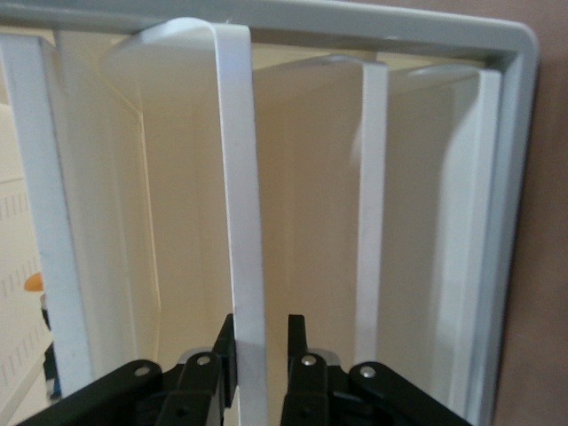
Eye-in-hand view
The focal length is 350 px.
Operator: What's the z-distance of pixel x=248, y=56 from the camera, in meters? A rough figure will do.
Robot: 0.11 meters.
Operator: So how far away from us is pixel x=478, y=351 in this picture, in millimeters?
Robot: 204 millimeters.
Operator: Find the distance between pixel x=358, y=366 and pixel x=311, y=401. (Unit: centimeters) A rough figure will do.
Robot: 3 centimeters.
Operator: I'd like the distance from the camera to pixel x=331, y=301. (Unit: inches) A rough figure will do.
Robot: 8 inches.
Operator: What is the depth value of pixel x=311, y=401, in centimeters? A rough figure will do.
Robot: 9 centimeters.
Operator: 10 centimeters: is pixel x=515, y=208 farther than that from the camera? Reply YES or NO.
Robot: YES.
